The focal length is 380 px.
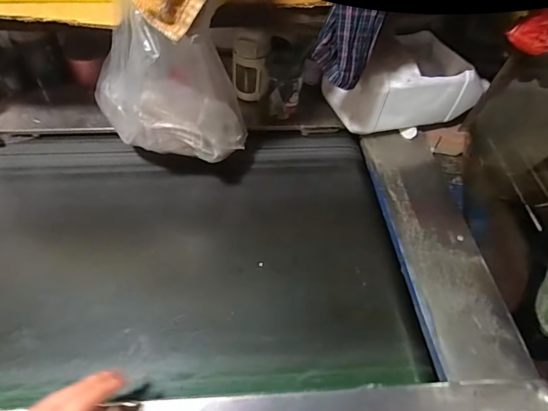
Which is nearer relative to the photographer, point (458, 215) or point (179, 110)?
point (179, 110)

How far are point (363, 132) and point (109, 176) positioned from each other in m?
0.49

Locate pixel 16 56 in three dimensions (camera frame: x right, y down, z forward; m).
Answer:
(-0.497, -0.287, 0.709)

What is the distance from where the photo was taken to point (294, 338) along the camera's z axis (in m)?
0.54

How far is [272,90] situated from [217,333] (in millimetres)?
493

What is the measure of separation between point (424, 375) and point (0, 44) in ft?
2.94

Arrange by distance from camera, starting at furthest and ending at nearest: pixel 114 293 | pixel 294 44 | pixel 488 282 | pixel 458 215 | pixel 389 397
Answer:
1. pixel 294 44
2. pixel 458 215
3. pixel 488 282
4. pixel 114 293
5. pixel 389 397

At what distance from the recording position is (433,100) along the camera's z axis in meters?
0.73

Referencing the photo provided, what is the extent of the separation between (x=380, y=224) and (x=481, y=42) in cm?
47.9

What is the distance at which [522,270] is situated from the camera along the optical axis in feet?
2.30

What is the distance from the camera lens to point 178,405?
1.457 ft

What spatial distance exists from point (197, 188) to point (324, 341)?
13.12 inches

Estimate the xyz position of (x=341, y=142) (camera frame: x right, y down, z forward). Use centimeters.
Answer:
(13.4, -12.7, 77.9)

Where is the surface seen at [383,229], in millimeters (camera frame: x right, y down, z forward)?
(186, 41, 667)

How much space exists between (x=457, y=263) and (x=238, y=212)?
0.36 meters

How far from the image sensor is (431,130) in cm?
81.6

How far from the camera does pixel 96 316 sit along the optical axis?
0.53 meters

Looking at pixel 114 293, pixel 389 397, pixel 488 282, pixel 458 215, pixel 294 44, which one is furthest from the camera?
pixel 294 44

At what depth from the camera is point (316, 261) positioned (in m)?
0.62

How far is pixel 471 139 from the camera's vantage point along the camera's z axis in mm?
786

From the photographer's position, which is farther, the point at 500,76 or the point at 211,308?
the point at 500,76

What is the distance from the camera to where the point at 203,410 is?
0.45 m

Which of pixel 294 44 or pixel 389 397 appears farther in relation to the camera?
pixel 294 44
